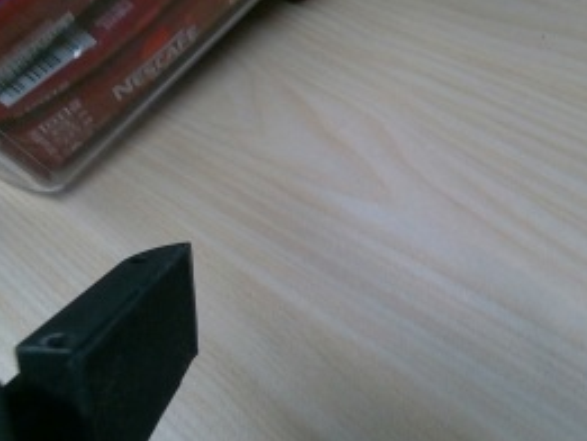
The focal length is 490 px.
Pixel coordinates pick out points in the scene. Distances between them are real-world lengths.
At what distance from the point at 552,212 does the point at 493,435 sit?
0.255 feet

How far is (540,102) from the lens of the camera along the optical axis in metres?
0.186

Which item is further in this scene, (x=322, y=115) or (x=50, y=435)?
(x=322, y=115)

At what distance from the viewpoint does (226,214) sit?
0.559ft

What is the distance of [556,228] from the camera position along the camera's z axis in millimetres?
155

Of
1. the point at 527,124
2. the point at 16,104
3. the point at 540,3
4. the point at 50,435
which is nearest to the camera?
the point at 50,435

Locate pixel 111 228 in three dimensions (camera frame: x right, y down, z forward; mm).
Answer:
(-60, 3, 172)

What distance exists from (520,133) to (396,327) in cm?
9.2

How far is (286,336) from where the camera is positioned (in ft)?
0.476

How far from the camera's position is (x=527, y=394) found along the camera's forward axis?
5.06 inches

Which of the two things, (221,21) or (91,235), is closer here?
(91,235)

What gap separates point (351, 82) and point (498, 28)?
0.075 metres

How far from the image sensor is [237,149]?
7.31 inches

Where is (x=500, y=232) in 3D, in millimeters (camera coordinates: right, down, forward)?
(69, 4, 156)

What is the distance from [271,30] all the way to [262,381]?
155mm

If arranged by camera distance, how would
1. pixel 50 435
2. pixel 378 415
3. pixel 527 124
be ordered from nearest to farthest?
pixel 50 435 < pixel 378 415 < pixel 527 124

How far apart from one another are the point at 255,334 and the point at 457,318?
0.199 ft

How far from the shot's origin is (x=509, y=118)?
182 mm

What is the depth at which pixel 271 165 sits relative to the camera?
180mm

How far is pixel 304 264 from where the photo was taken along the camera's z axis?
0.516ft

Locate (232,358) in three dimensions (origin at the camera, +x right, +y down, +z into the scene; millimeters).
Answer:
(-17, 40, 143)

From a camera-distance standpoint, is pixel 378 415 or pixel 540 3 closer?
pixel 378 415

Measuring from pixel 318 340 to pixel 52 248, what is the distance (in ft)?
0.306
